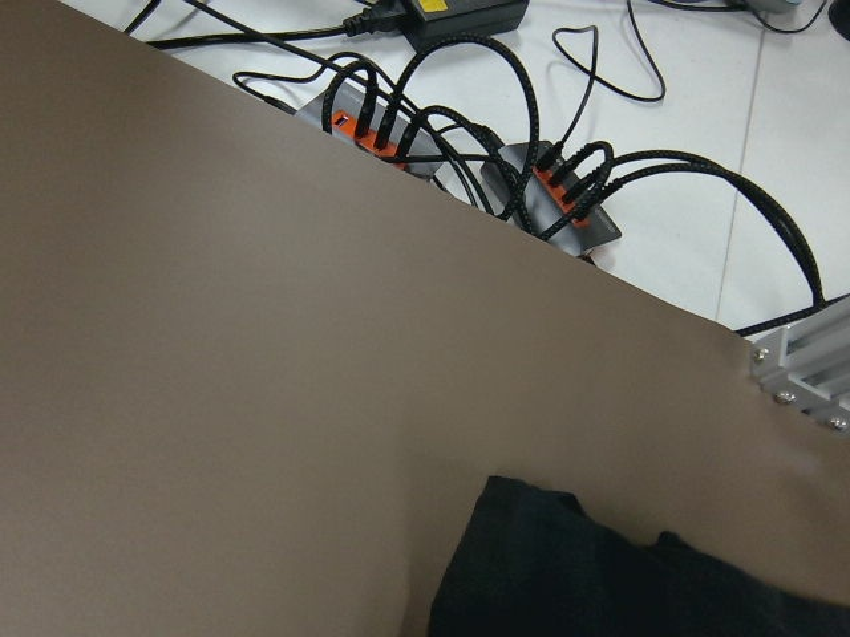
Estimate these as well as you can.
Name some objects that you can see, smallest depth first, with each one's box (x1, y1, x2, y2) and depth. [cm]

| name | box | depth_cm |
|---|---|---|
| black cable | [397, 105, 518, 190] | 35.7 |
| black cable | [594, 163, 825, 307] | 37.1 |
| black cable | [614, 150, 817, 271] | 37.1 |
| black cable | [320, 61, 380, 138] | 38.8 |
| black cable | [535, 25, 599, 170] | 42.6 |
| black cable | [146, 27, 347, 50] | 43.8 |

